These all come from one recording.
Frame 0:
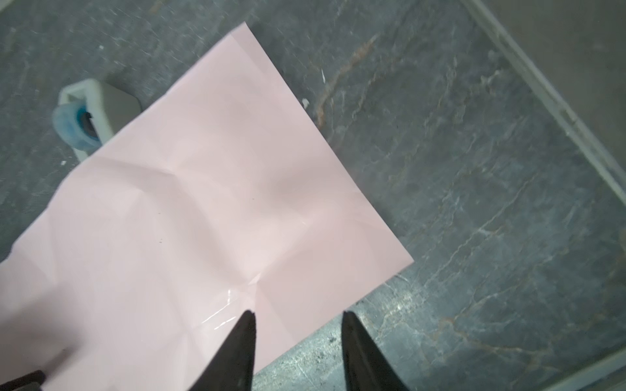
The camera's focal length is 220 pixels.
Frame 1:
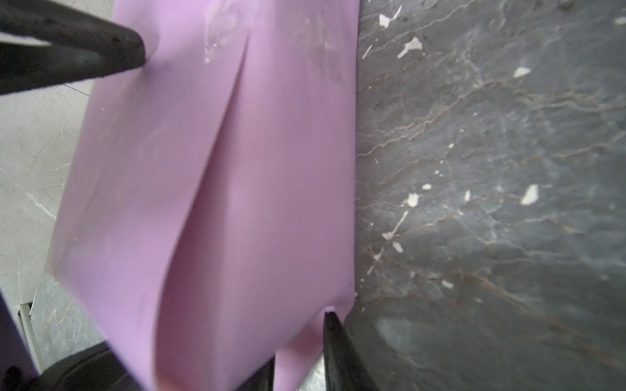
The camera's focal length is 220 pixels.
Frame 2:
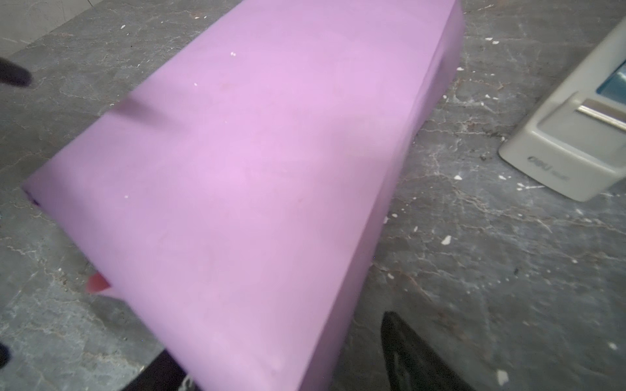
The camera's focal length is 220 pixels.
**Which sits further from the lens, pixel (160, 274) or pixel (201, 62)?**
pixel (201, 62)

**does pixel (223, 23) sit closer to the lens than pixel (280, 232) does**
no

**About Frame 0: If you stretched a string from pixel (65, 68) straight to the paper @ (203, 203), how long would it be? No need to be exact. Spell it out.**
twenty-eight centimetres

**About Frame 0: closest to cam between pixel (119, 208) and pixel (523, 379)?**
pixel (523, 379)

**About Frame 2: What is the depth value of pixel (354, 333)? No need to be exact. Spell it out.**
twelve centimetres

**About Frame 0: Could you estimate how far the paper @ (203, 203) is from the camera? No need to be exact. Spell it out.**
twenty-five centimetres

